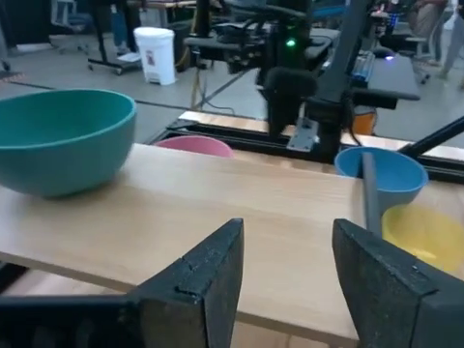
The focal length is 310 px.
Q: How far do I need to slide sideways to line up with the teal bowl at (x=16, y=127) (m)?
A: 0.26 meters left.
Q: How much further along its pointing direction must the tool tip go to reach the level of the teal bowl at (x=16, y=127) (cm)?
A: 22 centimeters.
